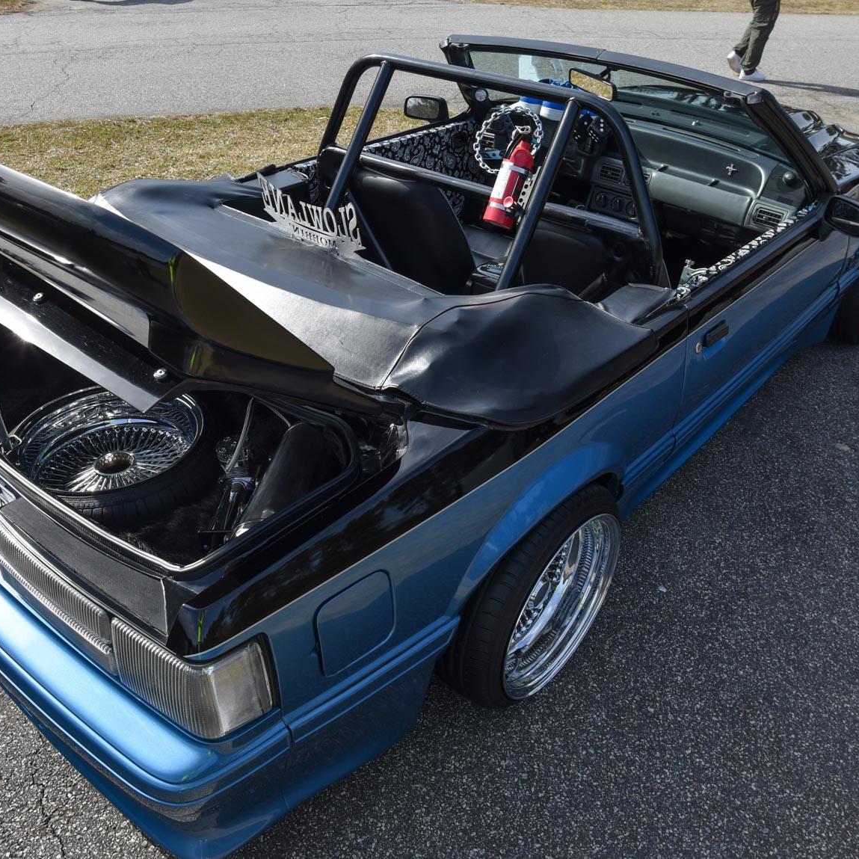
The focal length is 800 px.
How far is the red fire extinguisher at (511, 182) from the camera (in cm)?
258.6
